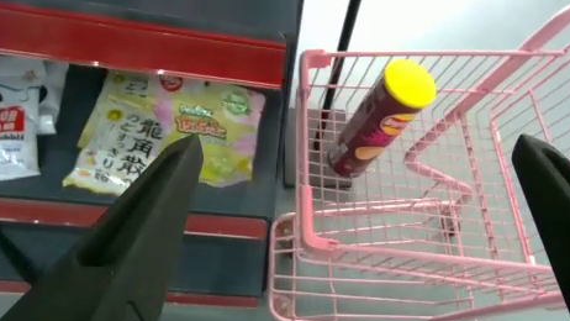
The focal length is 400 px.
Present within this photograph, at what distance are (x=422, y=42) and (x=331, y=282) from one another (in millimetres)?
1212

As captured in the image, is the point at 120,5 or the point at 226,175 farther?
the point at 226,175

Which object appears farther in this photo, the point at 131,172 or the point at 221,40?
the point at 131,172

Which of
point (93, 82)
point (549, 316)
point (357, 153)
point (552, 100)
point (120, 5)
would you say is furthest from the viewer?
point (552, 100)

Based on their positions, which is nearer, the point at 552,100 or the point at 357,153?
the point at 357,153

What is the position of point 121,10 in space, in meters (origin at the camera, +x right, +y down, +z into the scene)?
(-0.122, -0.113, 0.321)

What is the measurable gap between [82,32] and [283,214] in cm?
82.9

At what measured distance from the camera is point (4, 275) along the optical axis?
1.02 meters

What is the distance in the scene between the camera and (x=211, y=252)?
1064 mm

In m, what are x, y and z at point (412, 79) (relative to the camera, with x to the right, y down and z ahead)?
(0.156, -0.099, 0.486)

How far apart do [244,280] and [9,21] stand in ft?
2.72

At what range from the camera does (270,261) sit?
1052mm

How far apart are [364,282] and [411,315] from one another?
0.16m

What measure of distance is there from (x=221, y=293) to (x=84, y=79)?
0.57 metres

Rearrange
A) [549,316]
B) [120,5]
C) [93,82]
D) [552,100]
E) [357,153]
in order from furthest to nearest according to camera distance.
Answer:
[552,100] → [549,316] → [93,82] → [357,153] → [120,5]

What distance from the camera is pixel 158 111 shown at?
0.62 m

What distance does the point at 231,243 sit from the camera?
1.07 meters

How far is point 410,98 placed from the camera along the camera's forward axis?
0.47 meters

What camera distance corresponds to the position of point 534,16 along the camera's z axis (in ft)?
6.46

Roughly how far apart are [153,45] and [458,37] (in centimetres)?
183.1

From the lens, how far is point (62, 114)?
0.76 metres

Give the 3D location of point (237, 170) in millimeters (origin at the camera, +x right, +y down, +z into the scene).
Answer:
(-77, 18, 688)

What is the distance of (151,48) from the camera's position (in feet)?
1.09
